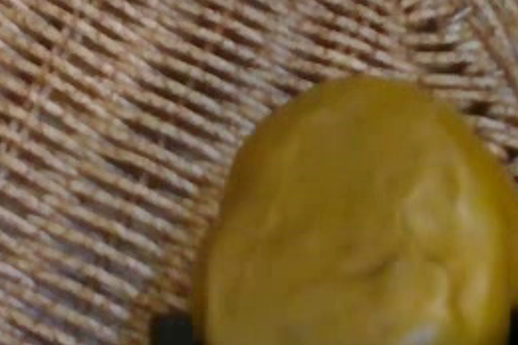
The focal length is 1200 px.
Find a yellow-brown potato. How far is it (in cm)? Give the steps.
Position in the image: (370, 260)
Edges: (199, 289), (504, 344)
Size in the image = sqrt((504 - 199)^2 + (344 - 289)^2) = 310 px
Actual size: about 4.3 cm
Depth = focal length * actual size / size in the image = 1200 * 4.3 / 310 = 16.6 cm
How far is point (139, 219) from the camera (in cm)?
25.4
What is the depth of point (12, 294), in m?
0.248
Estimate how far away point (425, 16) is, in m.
0.273
